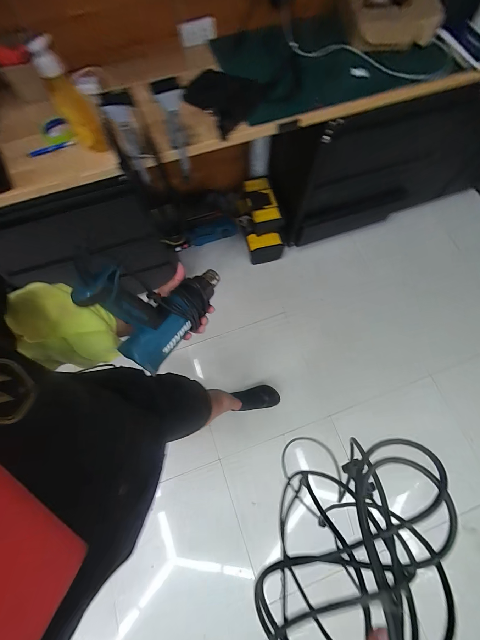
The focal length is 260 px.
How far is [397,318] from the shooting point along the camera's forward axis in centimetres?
145.6

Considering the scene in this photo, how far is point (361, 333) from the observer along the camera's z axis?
1.487m

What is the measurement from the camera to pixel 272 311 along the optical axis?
151.0cm

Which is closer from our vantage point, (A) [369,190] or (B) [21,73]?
(B) [21,73]

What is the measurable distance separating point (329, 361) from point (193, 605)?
1316mm

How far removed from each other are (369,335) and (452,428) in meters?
0.594

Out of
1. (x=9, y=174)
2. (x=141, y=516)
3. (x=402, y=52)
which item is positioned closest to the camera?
(x=141, y=516)

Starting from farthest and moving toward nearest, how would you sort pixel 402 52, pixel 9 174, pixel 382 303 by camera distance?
pixel 382 303 → pixel 402 52 → pixel 9 174

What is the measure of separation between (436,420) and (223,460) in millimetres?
1088

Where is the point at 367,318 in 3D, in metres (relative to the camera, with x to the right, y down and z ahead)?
(0.732, -0.009, 1.494)

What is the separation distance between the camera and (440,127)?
1.072 meters

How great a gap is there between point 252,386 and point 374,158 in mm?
1211

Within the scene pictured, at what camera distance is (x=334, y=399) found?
4.480 ft

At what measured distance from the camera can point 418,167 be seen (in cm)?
127.3

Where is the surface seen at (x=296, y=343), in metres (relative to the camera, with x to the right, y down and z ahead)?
(0.322, 0.134, 1.478)

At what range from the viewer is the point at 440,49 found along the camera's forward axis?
0.891m

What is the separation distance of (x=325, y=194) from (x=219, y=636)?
199.8 centimetres

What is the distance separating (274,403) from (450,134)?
1439 mm

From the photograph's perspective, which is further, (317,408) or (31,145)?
(317,408)

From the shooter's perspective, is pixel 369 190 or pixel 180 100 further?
pixel 369 190

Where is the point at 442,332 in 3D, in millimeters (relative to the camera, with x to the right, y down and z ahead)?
(1105, 71, 1415)

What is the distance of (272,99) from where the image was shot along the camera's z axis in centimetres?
78.1

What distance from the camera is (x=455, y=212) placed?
67.44 inches
